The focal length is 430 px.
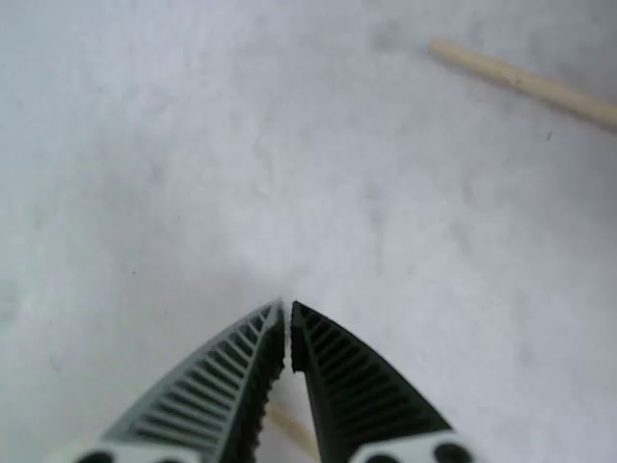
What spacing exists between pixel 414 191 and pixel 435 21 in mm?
60

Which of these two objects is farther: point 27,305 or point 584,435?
point 27,305

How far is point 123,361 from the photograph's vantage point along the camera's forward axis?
159 mm

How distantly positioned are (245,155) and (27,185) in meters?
0.10

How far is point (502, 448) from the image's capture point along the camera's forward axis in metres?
0.13

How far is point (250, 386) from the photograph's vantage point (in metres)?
0.10

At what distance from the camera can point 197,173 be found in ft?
0.54

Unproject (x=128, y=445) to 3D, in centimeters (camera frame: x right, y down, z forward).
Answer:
(-3.1, 3.7, 7.5)

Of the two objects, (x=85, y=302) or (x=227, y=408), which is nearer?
(x=227, y=408)

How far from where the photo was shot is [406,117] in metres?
0.15

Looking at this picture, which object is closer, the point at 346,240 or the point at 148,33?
the point at 346,240

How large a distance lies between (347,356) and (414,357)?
1.60 inches

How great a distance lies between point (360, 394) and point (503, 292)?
6.6 cm

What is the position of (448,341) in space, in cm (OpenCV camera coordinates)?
(4.3, 3.4, 13.5)

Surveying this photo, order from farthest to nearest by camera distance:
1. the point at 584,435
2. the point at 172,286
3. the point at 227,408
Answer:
the point at 172,286 → the point at 584,435 → the point at 227,408

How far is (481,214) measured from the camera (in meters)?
0.14

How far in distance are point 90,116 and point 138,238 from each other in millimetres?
57

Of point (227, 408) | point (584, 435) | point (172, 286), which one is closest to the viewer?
point (227, 408)

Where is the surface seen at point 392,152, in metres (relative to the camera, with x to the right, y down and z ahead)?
(0.028, -0.027, 0.147)

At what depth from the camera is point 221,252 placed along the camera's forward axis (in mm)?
157

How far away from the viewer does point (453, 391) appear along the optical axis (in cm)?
13.3

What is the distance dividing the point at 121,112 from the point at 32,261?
0.229 feet

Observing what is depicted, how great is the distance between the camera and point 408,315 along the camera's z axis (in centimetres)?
13.9
